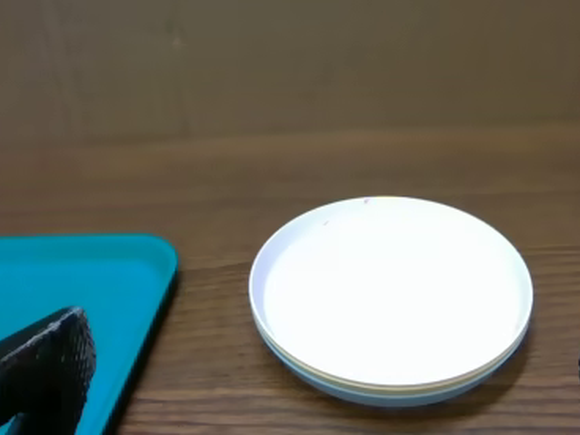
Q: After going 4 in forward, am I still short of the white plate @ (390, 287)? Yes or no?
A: yes
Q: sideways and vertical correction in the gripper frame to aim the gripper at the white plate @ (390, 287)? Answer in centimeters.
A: right 3.7 cm, down 16.5 cm
